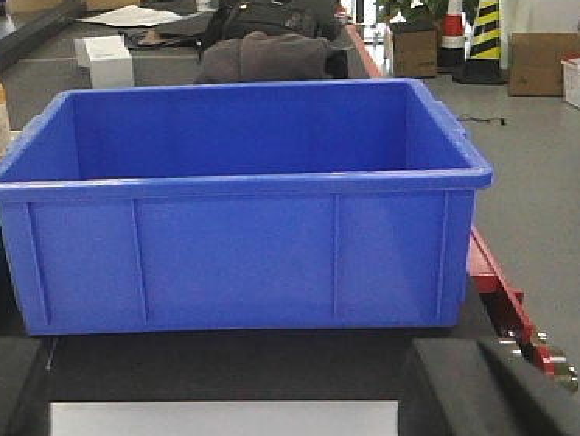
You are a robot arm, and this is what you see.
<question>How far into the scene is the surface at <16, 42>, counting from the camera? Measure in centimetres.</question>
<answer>around 195.4 centimetres</answer>
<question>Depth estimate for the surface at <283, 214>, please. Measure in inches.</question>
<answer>around 28.6 inches</answer>
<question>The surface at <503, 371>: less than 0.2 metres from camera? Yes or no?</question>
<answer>yes</answer>
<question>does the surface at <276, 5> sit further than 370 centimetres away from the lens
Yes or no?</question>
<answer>no</answer>
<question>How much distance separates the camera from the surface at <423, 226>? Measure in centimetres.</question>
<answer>around 73.5 centimetres</answer>
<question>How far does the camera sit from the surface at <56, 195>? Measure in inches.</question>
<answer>around 27.5 inches</answer>
